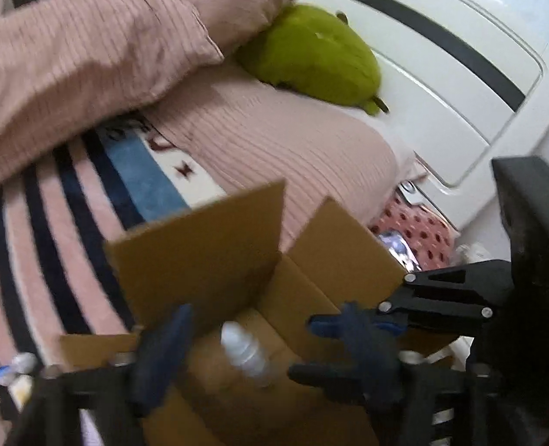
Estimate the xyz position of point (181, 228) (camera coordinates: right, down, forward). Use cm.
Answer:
(-5.3, 0.3, 14.8)

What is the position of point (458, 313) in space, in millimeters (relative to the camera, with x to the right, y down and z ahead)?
(99, 47, 112)

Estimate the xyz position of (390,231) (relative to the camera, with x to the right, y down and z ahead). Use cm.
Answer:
(22.1, 1.5, 47.5)

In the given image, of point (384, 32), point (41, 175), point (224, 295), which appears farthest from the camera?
point (384, 32)

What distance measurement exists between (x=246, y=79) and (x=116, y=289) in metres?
0.491

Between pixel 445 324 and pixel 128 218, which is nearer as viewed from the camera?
pixel 445 324

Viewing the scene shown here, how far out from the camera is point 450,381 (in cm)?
6.3

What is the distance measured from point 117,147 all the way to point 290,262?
37.2 centimetres

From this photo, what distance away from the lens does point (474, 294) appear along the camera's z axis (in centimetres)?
12.0

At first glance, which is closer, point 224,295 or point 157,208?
point 224,295

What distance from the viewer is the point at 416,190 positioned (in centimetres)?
57.3

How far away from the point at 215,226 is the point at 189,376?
166 mm

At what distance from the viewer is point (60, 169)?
0.326 m

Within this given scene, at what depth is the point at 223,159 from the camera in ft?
1.298

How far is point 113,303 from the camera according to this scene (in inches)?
9.72

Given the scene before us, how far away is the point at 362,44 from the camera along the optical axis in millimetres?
477

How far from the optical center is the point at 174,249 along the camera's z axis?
0.489 feet

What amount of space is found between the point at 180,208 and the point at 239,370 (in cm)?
23.2

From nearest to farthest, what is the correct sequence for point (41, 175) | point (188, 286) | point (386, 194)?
point (188, 286) < point (41, 175) < point (386, 194)

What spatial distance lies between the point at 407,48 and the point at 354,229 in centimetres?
58.1

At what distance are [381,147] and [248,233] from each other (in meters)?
0.379

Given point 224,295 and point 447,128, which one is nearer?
point 224,295

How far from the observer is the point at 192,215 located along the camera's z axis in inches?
5.87
